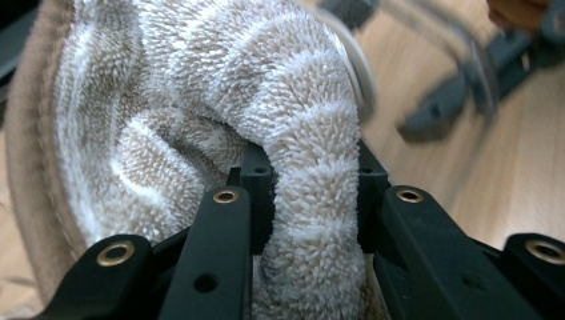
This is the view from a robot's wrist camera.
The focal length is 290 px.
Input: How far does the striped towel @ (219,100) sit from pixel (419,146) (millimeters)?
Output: Around 164 mm.
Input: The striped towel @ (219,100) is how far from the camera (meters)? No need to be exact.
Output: 0.09 m or so.
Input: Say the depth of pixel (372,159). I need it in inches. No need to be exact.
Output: It's 4 in away.
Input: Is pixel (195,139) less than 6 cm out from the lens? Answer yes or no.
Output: no
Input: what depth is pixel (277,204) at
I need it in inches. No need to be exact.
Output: I'd estimate 3 in.
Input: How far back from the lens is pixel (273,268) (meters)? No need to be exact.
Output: 0.08 m or so.
